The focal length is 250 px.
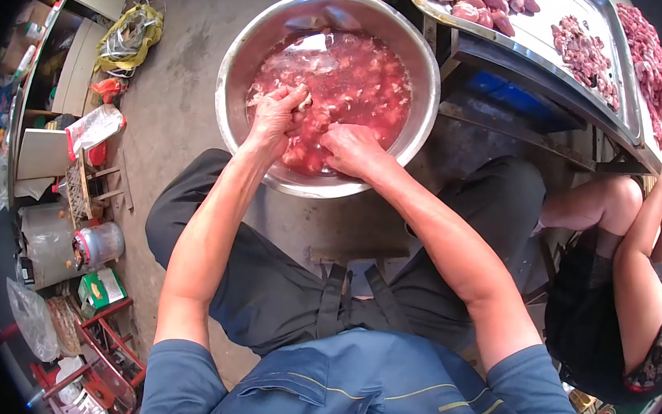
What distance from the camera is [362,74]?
41.2cm

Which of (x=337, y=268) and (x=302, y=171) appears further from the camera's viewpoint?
(x=337, y=268)

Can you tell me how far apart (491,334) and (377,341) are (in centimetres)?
14.1

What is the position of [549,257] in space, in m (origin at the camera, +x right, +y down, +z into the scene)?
(0.784, 0.194, 0.617)

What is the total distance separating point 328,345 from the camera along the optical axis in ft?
0.918

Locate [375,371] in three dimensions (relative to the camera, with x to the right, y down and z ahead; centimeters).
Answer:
(4.8, 19.0, 23.5)

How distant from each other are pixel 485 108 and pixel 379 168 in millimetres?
610

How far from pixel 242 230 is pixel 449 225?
32.0 centimetres

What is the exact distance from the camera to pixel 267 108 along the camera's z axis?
0.317 meters

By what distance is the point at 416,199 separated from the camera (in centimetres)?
29.6

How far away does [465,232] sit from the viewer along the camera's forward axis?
26.7 centimetres

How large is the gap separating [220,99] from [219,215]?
0.222 metres

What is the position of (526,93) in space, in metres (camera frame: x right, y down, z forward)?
(0.550, -0.320, 0.481)

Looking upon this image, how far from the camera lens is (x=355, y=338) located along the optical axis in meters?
0.288

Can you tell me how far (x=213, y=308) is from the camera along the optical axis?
35.3 centimetres

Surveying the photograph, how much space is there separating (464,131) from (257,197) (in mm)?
684

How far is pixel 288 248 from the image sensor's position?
74.9 cm

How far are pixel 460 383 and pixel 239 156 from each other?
1.239 ft

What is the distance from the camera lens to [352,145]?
0.350m
